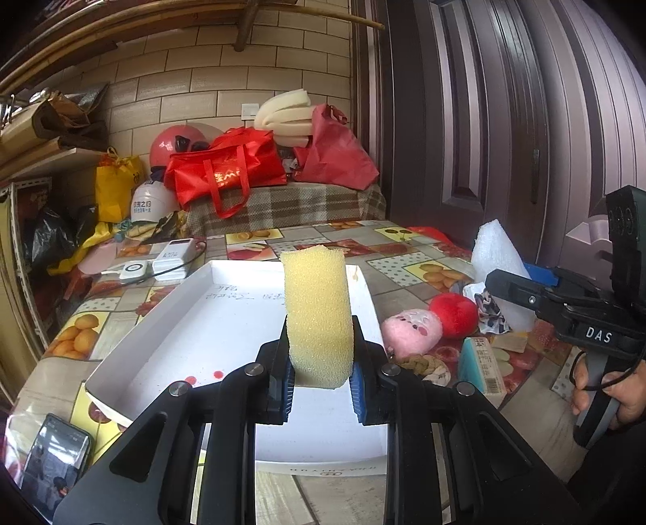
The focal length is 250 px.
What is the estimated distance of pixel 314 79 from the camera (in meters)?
1.003

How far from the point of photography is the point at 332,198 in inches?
34.02

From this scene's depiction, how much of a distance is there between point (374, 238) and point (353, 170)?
1.058ft

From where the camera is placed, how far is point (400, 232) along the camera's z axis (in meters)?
0.715

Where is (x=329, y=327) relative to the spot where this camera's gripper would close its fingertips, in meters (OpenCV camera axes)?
(0.004, -0.013, -0.045)

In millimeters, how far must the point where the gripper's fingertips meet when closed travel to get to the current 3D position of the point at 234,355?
156

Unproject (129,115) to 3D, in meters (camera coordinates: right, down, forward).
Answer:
(-0.866, -0.681, 0.729)

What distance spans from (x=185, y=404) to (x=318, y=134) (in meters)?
0.884

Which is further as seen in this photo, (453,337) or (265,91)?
(265,91)

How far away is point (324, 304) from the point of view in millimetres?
90

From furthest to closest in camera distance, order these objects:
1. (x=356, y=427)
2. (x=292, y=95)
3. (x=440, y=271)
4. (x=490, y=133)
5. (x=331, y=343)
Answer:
(x=292, y=95) > (x=490, y=133) > (x=440, y=271) > (x=356, y=427) > (x=331, y=343)

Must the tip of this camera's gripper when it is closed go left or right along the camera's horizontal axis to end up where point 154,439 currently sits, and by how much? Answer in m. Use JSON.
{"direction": "left", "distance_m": 0.047}

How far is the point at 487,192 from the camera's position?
0.690 m

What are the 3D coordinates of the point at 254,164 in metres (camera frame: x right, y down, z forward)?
(-0.206, -0.319, 0.733)

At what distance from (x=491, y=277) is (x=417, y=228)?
35.75 inches

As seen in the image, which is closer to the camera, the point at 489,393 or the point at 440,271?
the point at 489,393

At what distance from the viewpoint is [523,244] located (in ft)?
1.623

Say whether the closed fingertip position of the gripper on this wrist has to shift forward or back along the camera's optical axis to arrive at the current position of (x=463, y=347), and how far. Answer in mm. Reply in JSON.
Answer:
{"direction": "forward", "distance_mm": 72}

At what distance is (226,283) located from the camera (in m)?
0.397

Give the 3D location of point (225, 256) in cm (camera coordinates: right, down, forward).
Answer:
(-21.2, -1.9, 53.5)

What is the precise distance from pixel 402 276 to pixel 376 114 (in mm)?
824

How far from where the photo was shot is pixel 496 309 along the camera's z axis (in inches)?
9.42

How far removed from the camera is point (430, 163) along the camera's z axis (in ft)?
3.036

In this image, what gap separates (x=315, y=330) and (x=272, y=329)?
0.718 ft

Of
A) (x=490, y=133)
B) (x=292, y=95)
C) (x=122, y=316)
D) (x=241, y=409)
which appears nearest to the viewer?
(x=241, y=409)

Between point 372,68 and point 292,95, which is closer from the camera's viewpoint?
point 292,95

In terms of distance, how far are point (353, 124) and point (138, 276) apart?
1108 millimetres
